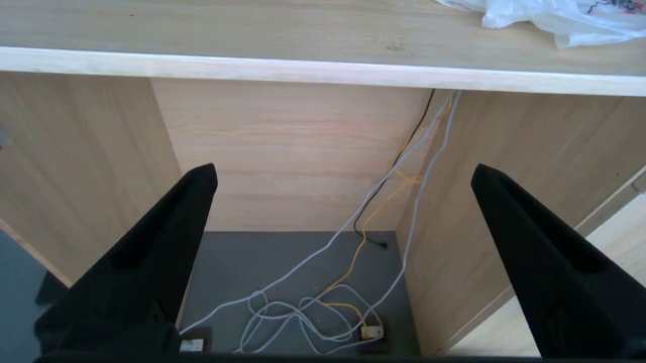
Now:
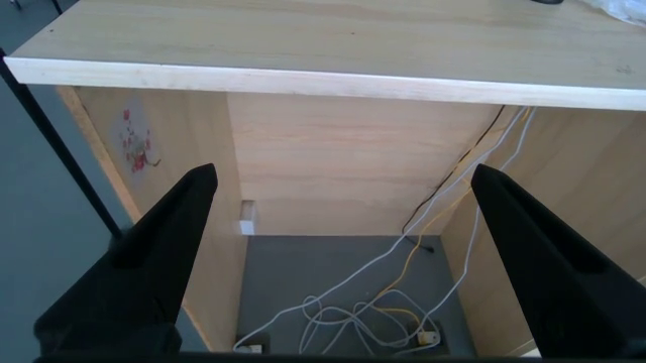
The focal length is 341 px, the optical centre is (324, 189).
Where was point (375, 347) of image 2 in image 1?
[317, 341]
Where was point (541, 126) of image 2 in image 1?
[463, 117]
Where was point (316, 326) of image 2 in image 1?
[260, 320]
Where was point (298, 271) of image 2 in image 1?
[247, 266]
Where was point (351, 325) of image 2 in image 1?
[295, 319]
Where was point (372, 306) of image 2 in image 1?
[319, 300]
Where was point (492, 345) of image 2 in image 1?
[430, 339]
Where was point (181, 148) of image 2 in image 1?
[52, 135]
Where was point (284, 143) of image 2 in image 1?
[217, 137]
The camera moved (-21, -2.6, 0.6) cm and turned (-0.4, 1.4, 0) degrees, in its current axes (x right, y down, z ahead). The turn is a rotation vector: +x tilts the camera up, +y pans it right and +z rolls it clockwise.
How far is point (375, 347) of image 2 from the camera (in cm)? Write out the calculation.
Match in image 1: (317, 341)
Lens distortion: small
With the camera's turn undone = (317, 341) rotated by (0.4, -1.4, 0) degrees = (309, 338)
Shift in x = 309 − 375 = -66 px
Pixels from centre = 309 − 324 = -15 px
Depth = (focal length × move right − pixels from centre × move ahead) / shift = (341 × (-21) − (-15) × 0.6) / (-66) = (-7161 − (-9)) / (-66) = -7152 / (-66) = 108.4 cm
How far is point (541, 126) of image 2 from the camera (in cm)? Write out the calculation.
Match in image 1: (463, 117)
Lens distortion: small
With the camera's turn undone = (463, 117) rotated by (0.4, -1.4, 0) degrees = (454, 115)
Shift in x = 454 − 541 = -87 px
Pixels from centre = 454 − 324 = 130 px
Depth = (focal length × move right − pixels from centre × move ahead) / shift = (341 × (-21) − 130 × 0.6) / (-87) = (-7161 − 78) / (-87) = -7239 / (-87) = 83.2 cm
